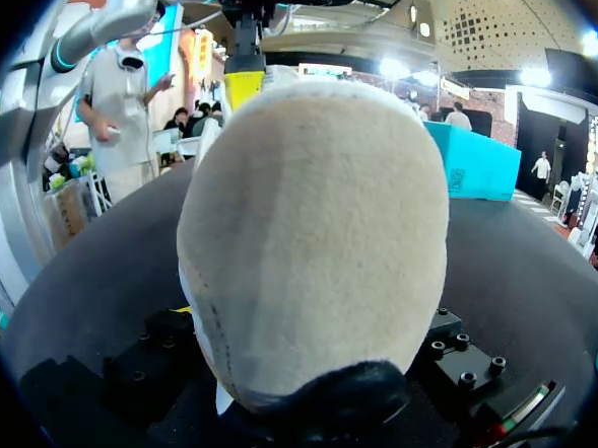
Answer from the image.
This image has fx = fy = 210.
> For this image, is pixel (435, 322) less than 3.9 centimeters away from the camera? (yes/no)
no
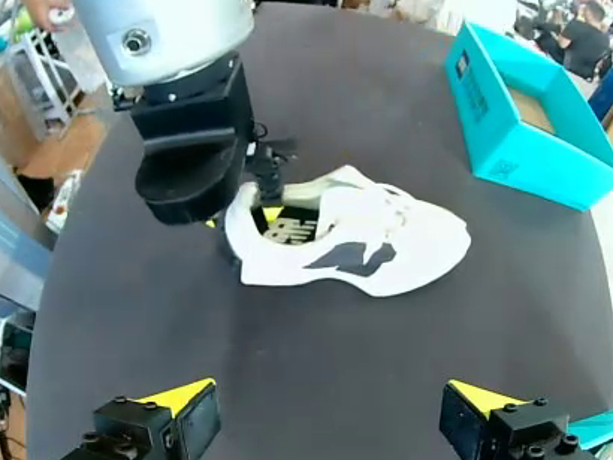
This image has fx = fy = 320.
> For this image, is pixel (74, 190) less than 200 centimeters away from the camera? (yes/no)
yes
